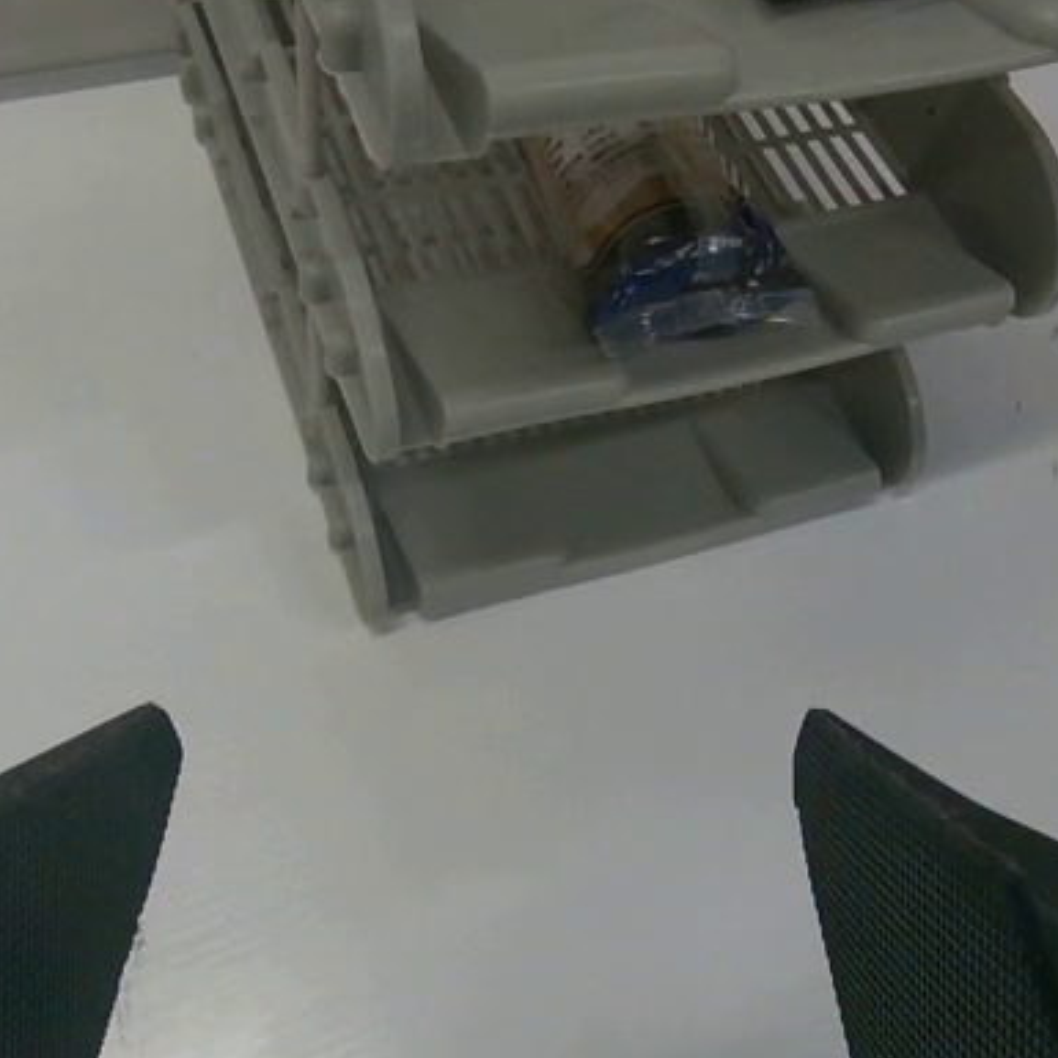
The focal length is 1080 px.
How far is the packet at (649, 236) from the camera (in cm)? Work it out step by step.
Actual size: about 5.7 cm
Endpoints: (578, 263), (748, 200)
Apparent size = sqrt((748 - 578)^2 + (263 - 200)^2) = 181 px
Distance = focal length * actual size / apparent size = 1080 * 5.7 / 181 = 34.0 cm
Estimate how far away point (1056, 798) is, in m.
0.412
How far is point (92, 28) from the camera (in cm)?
54.2
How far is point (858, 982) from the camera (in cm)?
11.8
